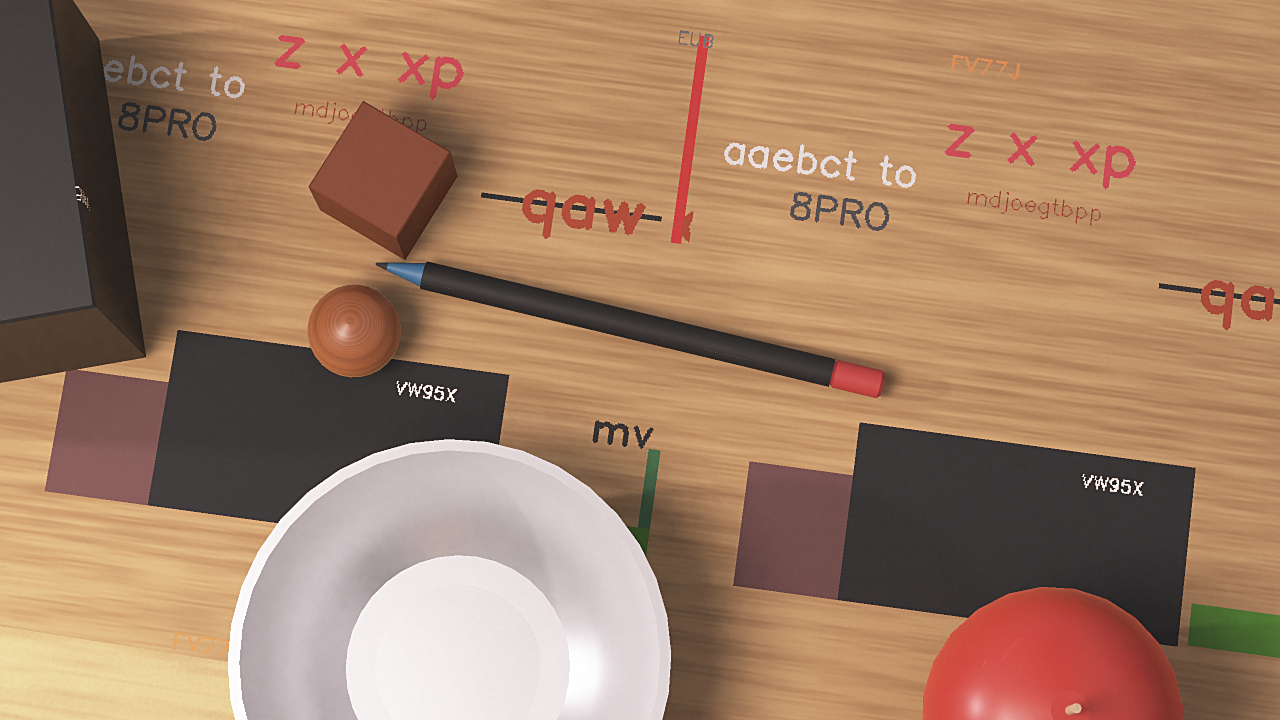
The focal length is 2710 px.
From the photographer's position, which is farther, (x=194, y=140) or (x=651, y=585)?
(x=194, y=140)

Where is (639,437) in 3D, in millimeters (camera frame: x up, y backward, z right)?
(-22, -769, 0)

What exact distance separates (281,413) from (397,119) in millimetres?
92

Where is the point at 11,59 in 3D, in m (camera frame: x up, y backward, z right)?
(0.079, -0.713, -0.165)

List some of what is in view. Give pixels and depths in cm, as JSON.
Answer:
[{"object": "cube", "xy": [383, 180], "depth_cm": 75.3}, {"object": "pen", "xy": [641, 327], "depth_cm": 76.6}]

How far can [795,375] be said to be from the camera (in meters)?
0.766

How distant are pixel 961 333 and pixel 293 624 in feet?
0.674

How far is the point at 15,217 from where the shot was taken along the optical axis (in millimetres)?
706

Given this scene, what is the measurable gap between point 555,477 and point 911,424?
109 millimetres

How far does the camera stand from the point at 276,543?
72.5 cm

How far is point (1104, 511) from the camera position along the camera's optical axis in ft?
2.509

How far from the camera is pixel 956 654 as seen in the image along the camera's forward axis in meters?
0.712

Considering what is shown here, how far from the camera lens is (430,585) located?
757 mm

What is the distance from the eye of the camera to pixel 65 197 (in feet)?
2.318

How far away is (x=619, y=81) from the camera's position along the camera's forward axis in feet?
2.584

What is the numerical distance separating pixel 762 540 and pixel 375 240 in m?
0.139
